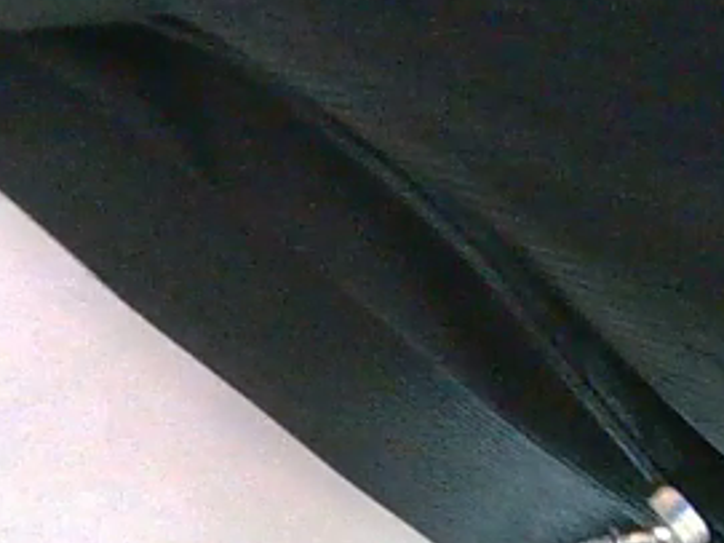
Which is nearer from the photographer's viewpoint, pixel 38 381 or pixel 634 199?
pixel 634 199

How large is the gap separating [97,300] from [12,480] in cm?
2.9

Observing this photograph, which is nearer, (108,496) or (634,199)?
(634,199)

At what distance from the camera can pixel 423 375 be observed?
0.132 metres

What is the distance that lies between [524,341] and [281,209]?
0.115ft

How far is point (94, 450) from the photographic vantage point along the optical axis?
14.9cm

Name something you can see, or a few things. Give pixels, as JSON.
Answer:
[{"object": "bag", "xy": [578, 70]}]

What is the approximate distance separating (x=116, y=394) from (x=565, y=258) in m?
0.068

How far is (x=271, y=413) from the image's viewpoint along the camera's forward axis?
0.479 ft

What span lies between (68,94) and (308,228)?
0.038 metres

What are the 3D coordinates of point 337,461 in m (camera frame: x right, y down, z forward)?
(-0.003, 0.026, 0.146)

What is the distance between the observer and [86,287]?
0.147 m

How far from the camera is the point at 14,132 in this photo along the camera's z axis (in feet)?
0.463

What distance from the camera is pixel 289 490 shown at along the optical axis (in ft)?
0.487

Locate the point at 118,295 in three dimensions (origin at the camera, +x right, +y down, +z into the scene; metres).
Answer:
(-0.034, 0.003, 0.146)

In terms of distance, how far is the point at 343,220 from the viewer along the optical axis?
132 mm

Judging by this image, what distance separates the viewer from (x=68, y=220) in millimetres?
144
